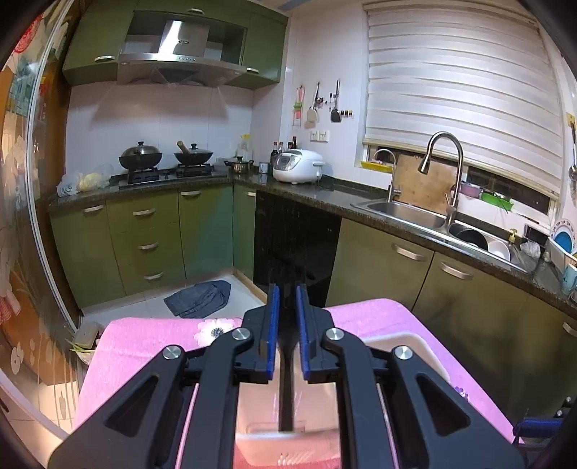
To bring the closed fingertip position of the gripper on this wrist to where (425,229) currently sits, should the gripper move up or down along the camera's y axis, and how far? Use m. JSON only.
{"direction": "up", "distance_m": 0.062}

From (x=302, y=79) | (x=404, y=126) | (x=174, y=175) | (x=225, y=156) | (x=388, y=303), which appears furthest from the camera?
(x=225, y=156)

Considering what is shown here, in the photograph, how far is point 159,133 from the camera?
1.446 m

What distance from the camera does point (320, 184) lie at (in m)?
1.423

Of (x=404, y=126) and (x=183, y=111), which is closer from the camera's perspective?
(x=404, y=126)

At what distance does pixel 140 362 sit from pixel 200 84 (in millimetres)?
2016

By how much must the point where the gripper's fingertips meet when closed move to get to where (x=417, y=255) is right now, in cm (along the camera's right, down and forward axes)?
(45.0, 2.8, 53.3)

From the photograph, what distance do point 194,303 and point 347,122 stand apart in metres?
1.631

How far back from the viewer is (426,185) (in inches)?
40.39

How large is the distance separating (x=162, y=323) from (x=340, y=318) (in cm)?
32.0

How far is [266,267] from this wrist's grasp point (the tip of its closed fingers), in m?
1.275

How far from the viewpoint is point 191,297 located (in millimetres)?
1442

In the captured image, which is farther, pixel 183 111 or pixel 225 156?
pixel 225 156

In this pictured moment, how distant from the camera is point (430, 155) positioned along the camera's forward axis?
0.781 meters

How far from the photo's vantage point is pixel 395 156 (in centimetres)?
122.9

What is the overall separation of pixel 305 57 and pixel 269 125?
717 millimetres

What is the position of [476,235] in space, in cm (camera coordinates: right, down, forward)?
(83.1, -0.7, 70.5)

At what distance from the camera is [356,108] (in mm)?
1272

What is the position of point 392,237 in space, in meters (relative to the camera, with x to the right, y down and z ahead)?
(0.379, 0.000, 0.734)

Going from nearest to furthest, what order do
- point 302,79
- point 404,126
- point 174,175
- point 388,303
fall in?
point 388,303, point 404,126, point 174,175, point 302,79

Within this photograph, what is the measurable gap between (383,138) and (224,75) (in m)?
1.244

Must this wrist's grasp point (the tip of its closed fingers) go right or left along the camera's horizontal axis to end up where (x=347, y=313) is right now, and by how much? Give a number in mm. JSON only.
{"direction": "right", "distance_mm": 117}

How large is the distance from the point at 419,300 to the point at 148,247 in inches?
57.62

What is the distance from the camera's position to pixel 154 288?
52.51 inches

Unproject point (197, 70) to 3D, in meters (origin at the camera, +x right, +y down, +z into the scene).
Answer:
(-0.630, -1.178, 1.144)

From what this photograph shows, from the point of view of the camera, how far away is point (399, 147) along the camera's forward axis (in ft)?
3.847

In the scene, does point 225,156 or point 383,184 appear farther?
point 225,156
